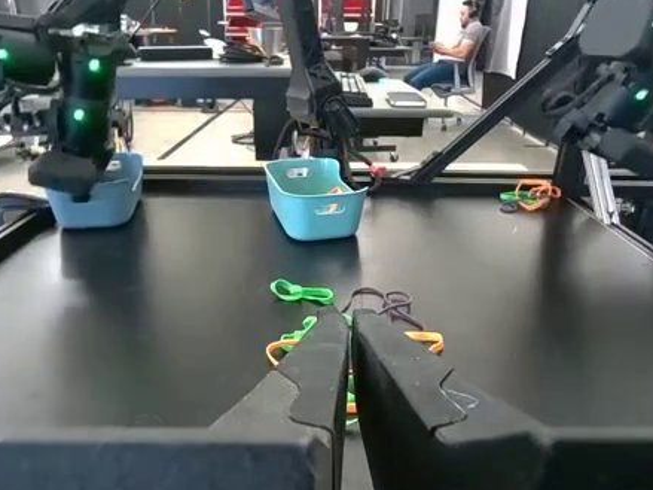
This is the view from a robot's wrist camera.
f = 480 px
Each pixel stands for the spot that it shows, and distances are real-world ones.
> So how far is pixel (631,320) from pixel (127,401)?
40.3 centimeters
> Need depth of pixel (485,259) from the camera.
51.4 centimeters
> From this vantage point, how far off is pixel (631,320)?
41.4 centimeters
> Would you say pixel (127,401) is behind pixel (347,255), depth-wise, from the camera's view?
no
